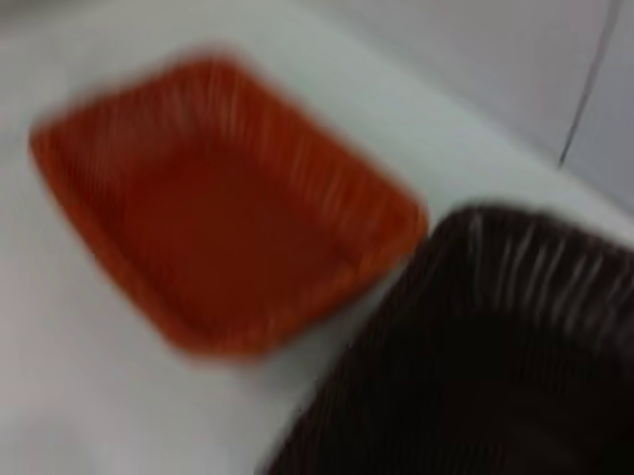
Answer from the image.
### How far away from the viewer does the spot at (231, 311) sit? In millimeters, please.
445

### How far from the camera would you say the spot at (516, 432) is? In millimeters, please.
380

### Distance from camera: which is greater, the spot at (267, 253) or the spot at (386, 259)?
spot at (267, 253)

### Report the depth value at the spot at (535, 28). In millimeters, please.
484

